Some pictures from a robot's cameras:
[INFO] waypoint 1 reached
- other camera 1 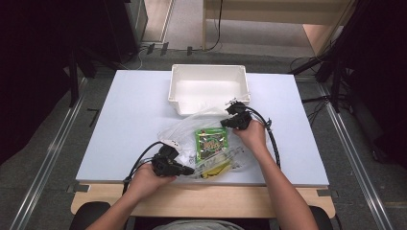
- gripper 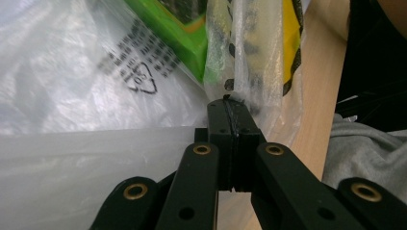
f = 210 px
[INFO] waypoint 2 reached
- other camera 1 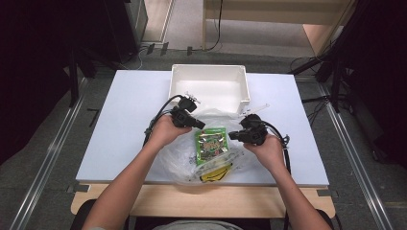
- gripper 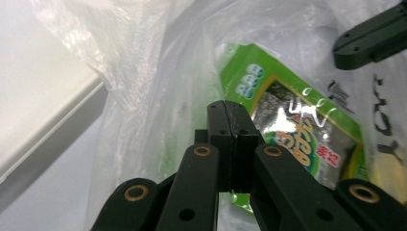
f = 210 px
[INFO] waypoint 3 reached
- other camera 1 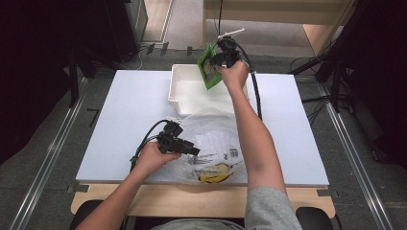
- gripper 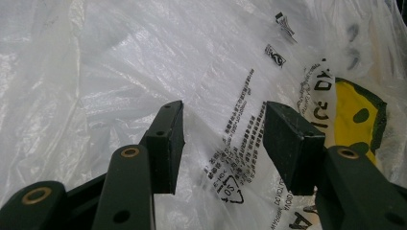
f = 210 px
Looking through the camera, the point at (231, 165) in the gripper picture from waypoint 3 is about 0.131 meters away.
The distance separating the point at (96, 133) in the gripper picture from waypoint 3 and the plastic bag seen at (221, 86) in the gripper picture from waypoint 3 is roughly 0.083 meters.
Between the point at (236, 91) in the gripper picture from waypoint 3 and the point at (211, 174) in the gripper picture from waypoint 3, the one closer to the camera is the point at (211, 174) in the gripper picture from waypoint 3.
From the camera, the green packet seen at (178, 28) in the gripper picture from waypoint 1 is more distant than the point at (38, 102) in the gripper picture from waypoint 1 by 0.021 meters.
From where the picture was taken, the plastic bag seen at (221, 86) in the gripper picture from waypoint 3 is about 0.145 meters away.
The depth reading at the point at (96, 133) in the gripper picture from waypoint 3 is 0.102 meters.
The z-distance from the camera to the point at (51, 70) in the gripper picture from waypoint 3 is 0.099 meters.
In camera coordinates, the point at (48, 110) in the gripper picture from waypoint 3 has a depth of 0.093 meters.
